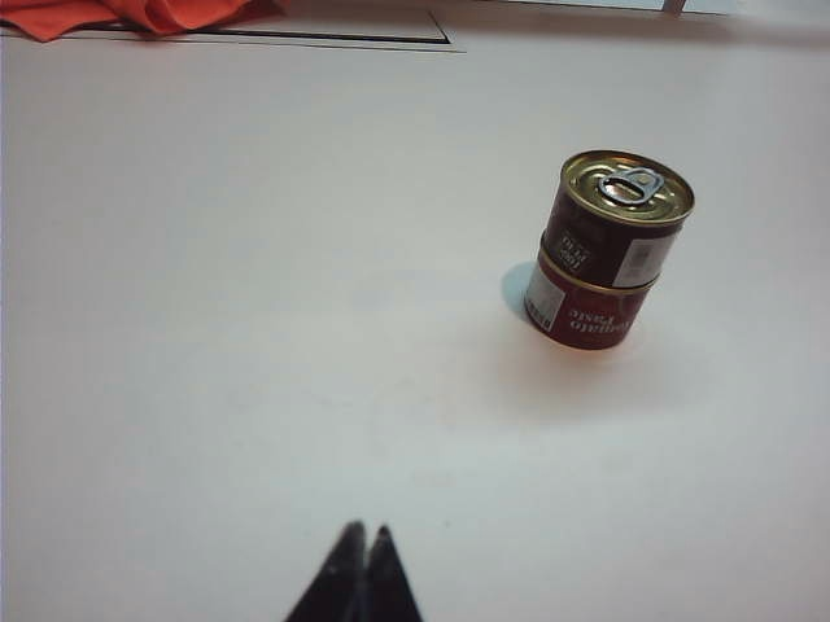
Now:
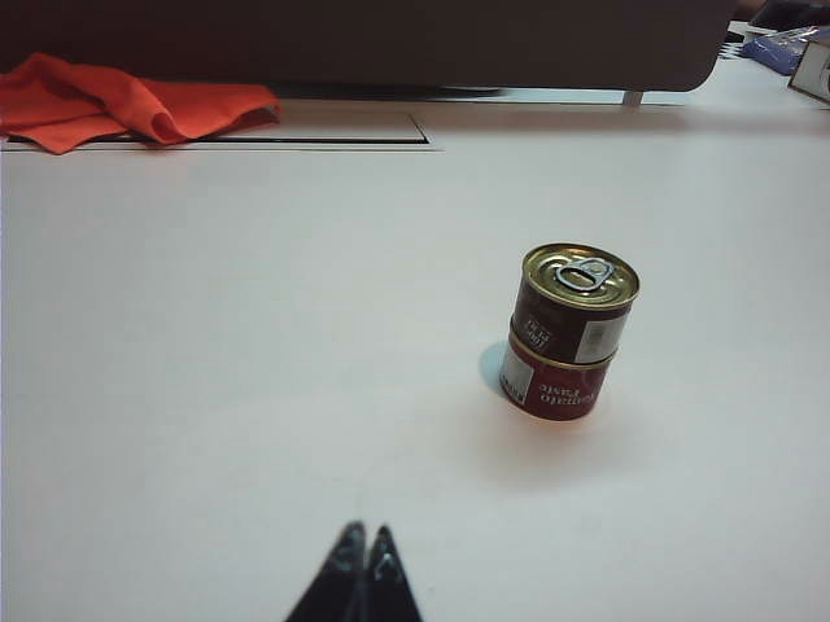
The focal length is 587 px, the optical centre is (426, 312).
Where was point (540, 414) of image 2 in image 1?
[568, 342]
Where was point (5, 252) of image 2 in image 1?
out of view
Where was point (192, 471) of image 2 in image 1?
[190, 388]
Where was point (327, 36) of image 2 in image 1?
out of view
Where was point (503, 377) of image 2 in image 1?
[529, 301]
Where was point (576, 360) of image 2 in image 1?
[615, 284]
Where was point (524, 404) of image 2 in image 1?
[551, 331]
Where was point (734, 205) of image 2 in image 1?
[782, 124]
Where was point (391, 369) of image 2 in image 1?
[406, 288]
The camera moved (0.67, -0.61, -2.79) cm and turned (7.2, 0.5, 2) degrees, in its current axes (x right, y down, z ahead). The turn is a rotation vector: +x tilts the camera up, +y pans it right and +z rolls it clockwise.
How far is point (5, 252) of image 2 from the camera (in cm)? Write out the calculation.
Match in image 1: out of view, so can't triangulate
Depth ≈ 38.1 cm
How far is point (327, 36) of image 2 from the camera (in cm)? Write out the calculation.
Match in image 1: out of view, so can't triangulate
Depth ≈ 64.6 cm
